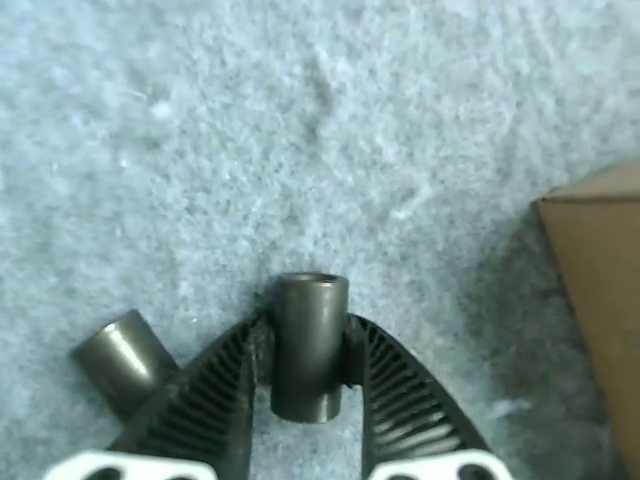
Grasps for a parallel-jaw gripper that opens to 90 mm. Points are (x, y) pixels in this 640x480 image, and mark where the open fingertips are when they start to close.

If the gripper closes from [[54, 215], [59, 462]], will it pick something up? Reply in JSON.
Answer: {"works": false, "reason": "slips"}

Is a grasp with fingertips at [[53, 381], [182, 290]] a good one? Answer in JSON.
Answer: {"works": true}

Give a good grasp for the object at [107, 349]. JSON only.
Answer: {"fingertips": [[68, 402], [198, 309]]}

